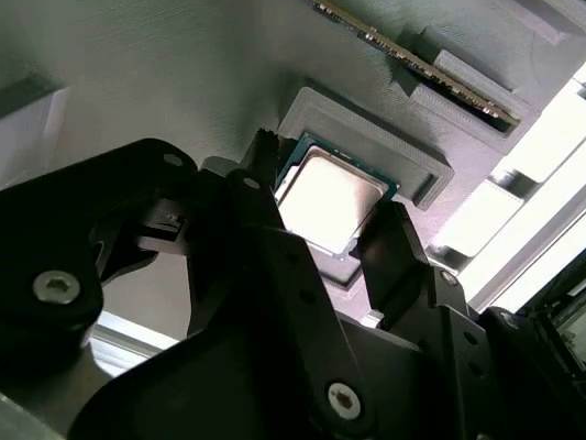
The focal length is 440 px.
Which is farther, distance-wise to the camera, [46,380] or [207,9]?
[207,9]

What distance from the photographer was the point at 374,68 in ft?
0.450

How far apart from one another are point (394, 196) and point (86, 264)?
107 millimetres

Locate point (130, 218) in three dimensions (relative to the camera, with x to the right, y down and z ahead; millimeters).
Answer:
(-36, 0, 97)

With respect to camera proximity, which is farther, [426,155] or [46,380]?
[426,155]

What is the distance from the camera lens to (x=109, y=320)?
0.688 feet

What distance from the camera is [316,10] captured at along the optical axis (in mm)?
127

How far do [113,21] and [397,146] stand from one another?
0.097 m

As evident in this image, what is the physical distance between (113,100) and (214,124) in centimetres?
3.5

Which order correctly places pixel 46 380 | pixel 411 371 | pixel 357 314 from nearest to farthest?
1. pixel 46 380
2. pixel 411 371
3. pixel 357 314

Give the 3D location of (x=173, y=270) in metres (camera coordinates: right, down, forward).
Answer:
(-0.050, 0.021, 0.183)

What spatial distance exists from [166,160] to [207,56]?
0.049 m

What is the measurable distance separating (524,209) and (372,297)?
0.078 m

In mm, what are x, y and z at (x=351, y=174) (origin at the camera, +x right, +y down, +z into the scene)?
(19, -15, 142)

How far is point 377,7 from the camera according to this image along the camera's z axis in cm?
12.9

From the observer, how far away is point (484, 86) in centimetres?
11.6

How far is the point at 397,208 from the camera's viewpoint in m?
0.143

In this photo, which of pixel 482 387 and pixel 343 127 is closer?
pixel 482 387

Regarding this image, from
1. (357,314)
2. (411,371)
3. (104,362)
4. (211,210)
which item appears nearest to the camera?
(411,371)

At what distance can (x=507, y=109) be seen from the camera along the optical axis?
0.118 m

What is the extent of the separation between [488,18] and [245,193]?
9.1 cm

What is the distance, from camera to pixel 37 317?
6.2 cm

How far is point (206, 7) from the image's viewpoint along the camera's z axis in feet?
0.427
